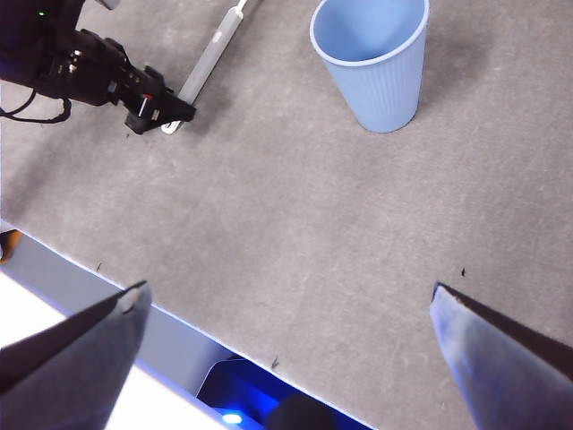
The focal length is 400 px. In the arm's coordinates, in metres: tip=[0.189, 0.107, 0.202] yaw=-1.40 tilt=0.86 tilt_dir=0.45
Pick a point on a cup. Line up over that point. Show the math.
Cup: pixel (369, 42)
Spot straight below the gripper: (367, 358)
Offset right in the image ≈ 0.026 m
Offset up in the image ≈ 0.244 m
Image right, in the arm's axes = (cos(yaw), sin(yaw)) = (cos(-1.40), sin(-1.40)) = (0.170, -0.985)
Image up, in the arm's axes = (-sin(yaw), cos(yaw)) = (0.985, 0.170)
Move = offset right · image right + offset up · image up = 0.026 · (0.170, -0.985) + 0.244 · (0.985, 0.170) = (0.245, 0.016) m
New position = tip + move = (0.189, 0.107) + (0.245, 0.016) = (0.434, 0.123) m
Length of the move = √(0.245² + 0.016²) = 0.246 m
Lined up before the move (within 0.02 m)? 0.246 ≥ 0.02, so no
